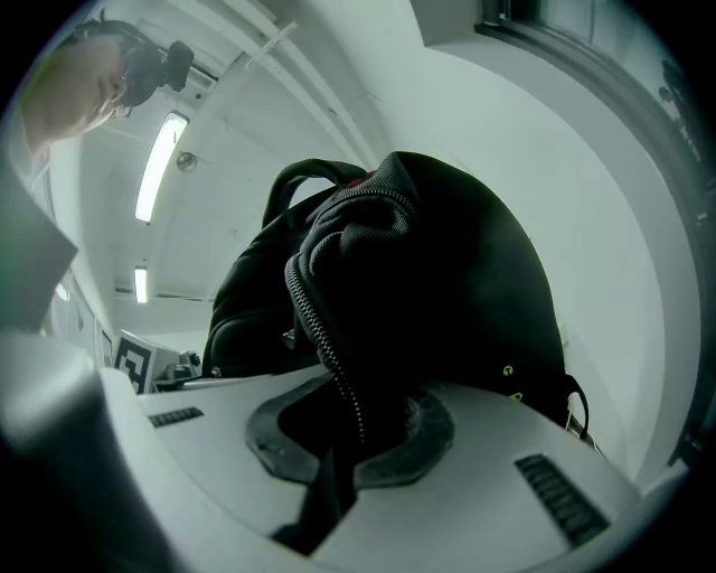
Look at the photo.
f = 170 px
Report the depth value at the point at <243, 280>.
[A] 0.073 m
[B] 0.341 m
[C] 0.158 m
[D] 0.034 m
C

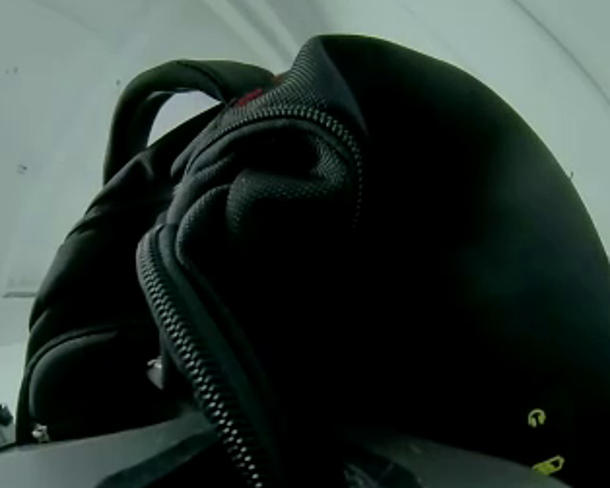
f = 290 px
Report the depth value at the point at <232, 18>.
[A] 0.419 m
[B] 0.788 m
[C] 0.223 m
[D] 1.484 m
D

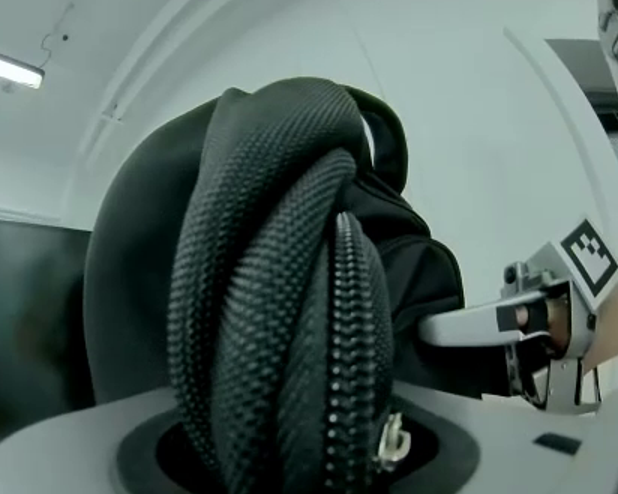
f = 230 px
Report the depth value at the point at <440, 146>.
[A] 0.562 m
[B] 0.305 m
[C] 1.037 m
A

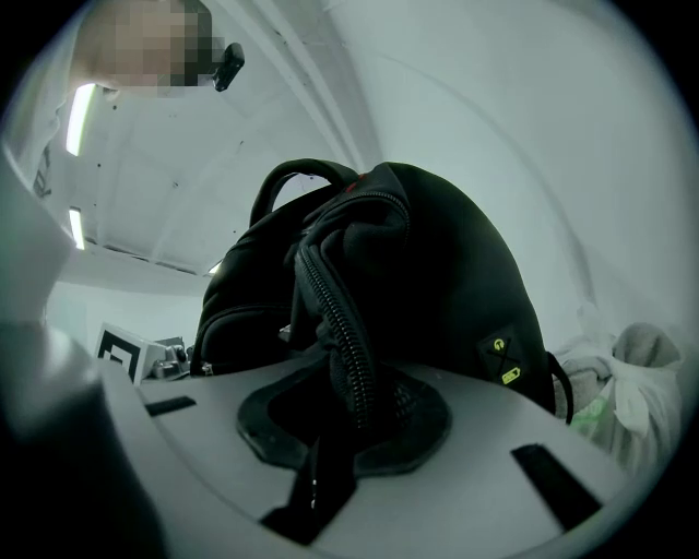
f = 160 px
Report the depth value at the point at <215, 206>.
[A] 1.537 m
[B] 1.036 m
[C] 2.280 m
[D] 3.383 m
C

